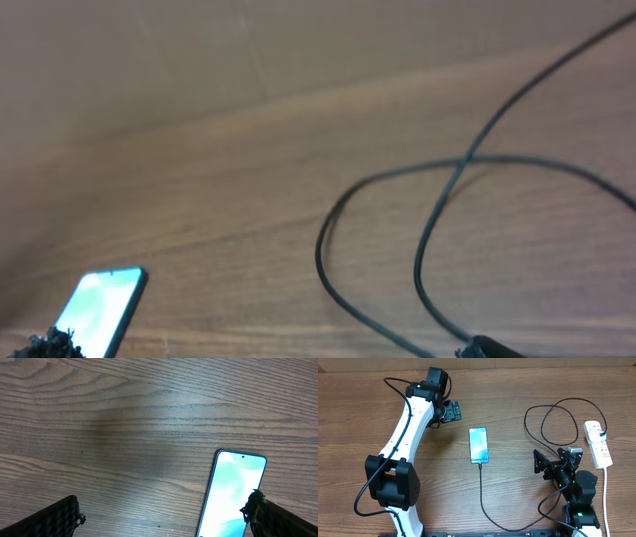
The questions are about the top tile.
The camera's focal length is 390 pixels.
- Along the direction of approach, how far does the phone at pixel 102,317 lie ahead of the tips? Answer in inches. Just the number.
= 7.6
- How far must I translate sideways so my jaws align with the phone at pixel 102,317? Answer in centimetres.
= 15.2 left
